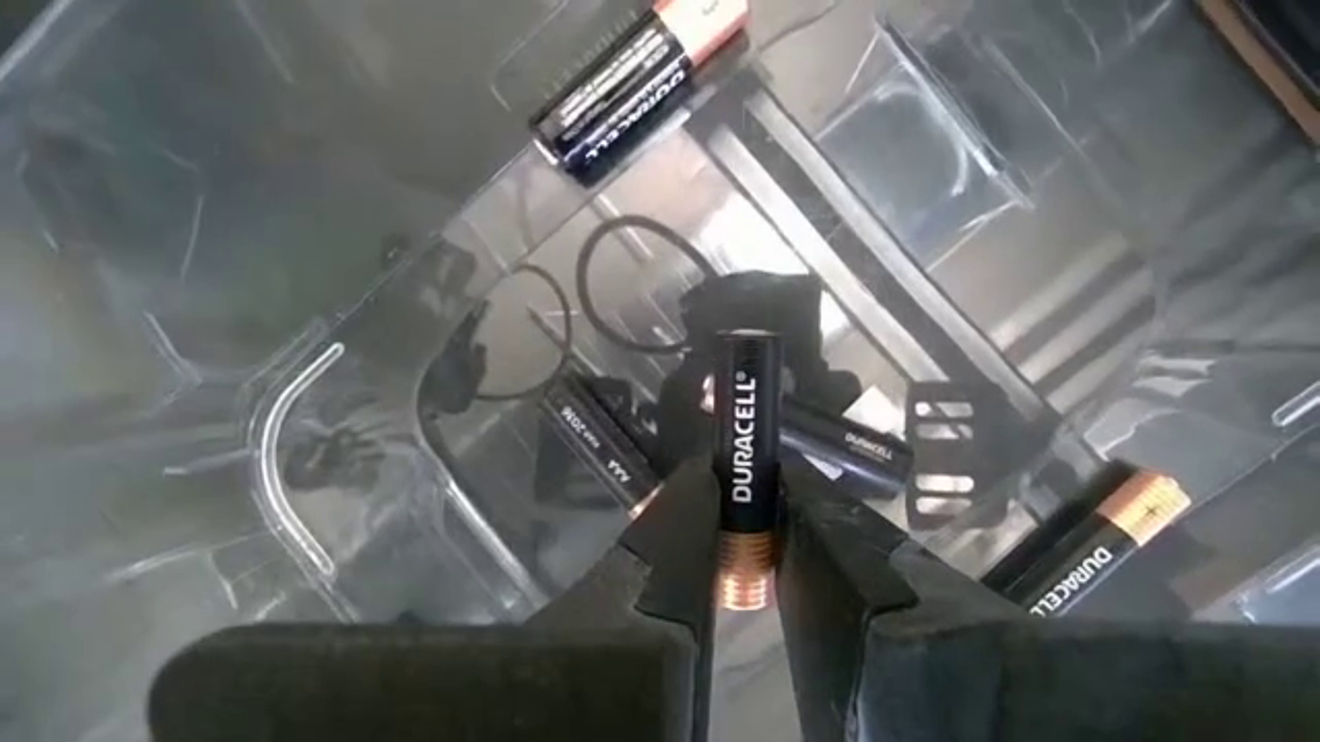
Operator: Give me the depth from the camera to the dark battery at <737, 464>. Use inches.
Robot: 4.0 inches
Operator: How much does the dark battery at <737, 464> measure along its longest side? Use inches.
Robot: 1.7 inches
